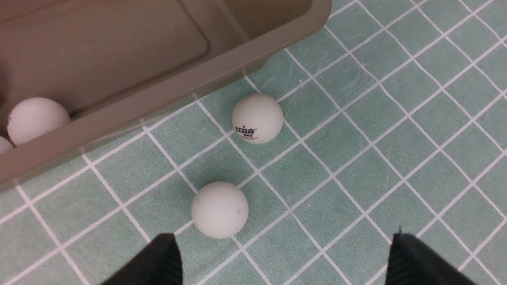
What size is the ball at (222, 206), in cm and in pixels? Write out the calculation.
Actual span ≈ 3.8 cm
Edges: (199, 230), (239, 190)
Apparent span = sqrt((239 - 199)^2 + (230 - 190)^2) = 57 px
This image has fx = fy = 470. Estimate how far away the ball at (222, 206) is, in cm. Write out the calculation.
Distance = focal length * actual span / apparent span = 470 * 3.8 / 57 = 31.3 cm
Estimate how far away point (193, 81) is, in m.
0.280
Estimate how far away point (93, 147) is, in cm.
34.2
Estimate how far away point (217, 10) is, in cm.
41.8
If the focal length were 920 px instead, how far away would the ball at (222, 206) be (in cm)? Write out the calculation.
Distance = focal length * actual span / apparent span = 920 * 3.8 / 57 = 61.3 cm
